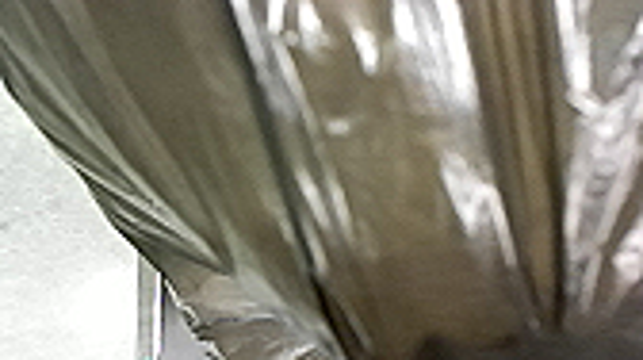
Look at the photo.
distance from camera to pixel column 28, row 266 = 0.576 metres
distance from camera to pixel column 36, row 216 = 0.567 metres
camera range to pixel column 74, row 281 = 0.605 metres
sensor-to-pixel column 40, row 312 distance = 0.593 metres
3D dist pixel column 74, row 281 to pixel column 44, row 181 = 0.181 metres
